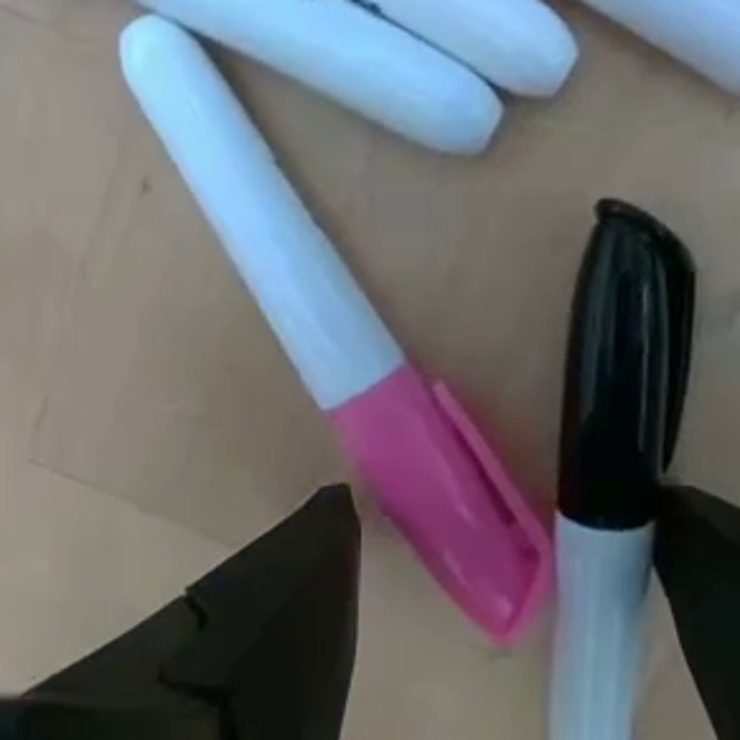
Would moving the gripper rightward in the image take it from the black cap at pixel (x=619, y=390) toward the pink cap at pixel (x=443, y=497)?
[1] yes [2] no
[2] no
If sunlight bounced off a mirror at the black cap at pixel (x=619, y=390) and landed on the pink cap at pixel (x=443, y=497), which way in the frame would the reflected light travel, left or right?
[1] left [2] right
[1] left
